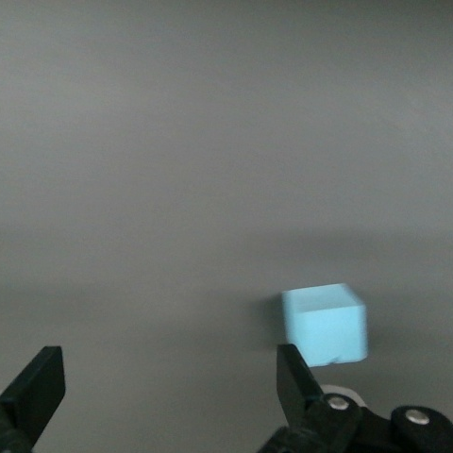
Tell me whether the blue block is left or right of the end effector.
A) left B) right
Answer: B)
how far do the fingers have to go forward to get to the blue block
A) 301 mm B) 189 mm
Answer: B)
